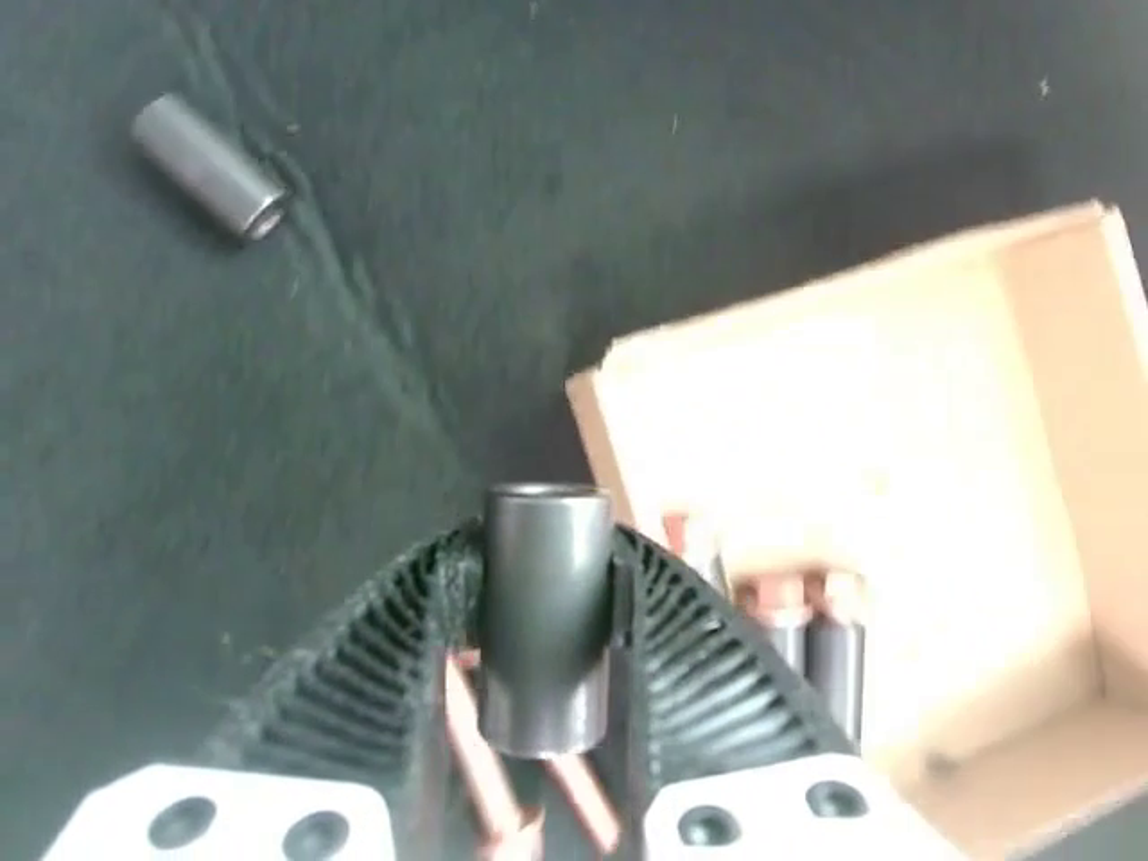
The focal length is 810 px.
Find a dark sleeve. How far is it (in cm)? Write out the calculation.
Position in the image: (544, 619)
Edges: (547, 483), (547, 759)
Size in pixels = 759 - 483 = 276 px
Real size: about 4.1 cm
Depth = focal length * real size / size in pixels = 810 * 4.1 / 276 = 12.0 cm
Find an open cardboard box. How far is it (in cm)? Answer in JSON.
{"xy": [931, 413], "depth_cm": 27.7}
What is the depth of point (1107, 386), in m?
0.261
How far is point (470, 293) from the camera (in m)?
0.248
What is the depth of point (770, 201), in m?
0.275
